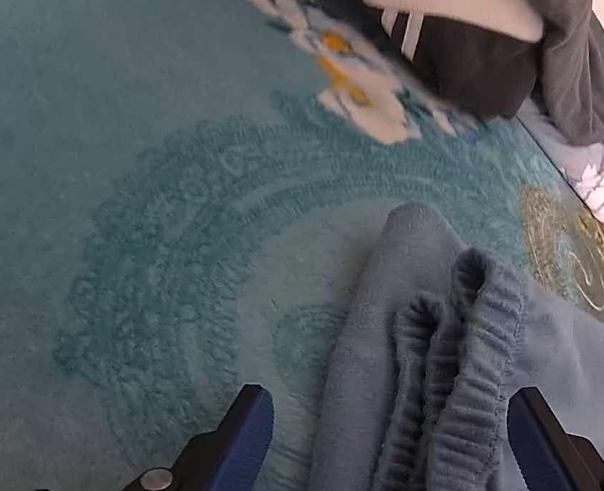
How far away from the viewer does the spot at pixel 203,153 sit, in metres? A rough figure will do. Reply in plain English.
From the lens, the spot at pixel 203,153 is about 0.17 metres away.

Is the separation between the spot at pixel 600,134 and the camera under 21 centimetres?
Nope.

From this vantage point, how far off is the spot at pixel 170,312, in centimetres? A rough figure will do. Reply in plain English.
From where the picture was taken, the spot at pixel 170,312 is about 13 centimetres away.

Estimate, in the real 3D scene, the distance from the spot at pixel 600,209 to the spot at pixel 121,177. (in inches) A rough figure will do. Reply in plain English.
The spot at pixel 600,209 and the spot at pixel 121,177 sit about 19 inches from each other.

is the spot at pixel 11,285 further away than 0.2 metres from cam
Nope.

